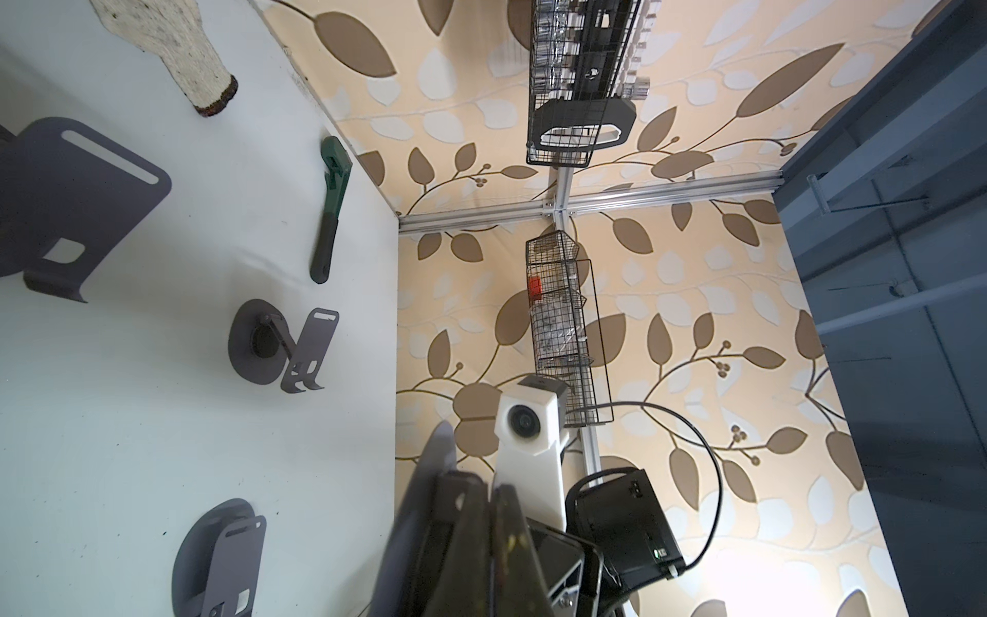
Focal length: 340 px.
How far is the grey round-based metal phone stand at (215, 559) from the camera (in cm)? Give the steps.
Physical size ≈ 6.9 cm
Edges: (178, 553), (259, 566)
Apparent size = √((259 − 178)² + (566 − 553)²) = 82 px
Distance = focal length × physical size / apparent size = 340 × 6.9 / 82 = 28.6 cm
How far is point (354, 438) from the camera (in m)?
0.55
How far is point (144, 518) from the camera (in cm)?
24.8
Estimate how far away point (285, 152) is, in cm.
44.1
